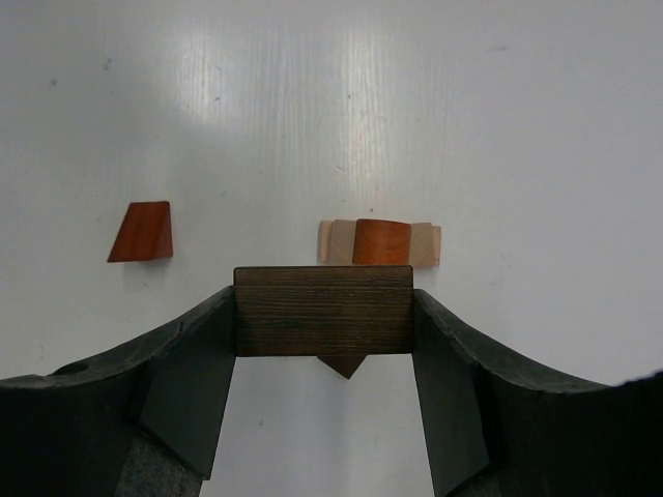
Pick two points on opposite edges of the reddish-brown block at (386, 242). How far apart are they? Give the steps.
Actual size ≈ 3.5 cm
Endpoints: (354, 242), (409, 242)
Size in the image = 409 − 354 = 55 px
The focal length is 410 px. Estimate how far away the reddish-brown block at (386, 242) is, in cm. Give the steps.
Distance from the camera = focal length × actual size / size in the image = 410 × 3.5 / 55 = 26.1 cm
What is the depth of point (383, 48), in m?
0.31
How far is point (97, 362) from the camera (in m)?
0.08
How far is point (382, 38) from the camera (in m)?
0.31
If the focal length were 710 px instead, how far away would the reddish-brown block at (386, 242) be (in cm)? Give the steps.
Distance from the camera = focal length × actual size / size in the image = 710 × 3.5 / 55 = 45.2 cm
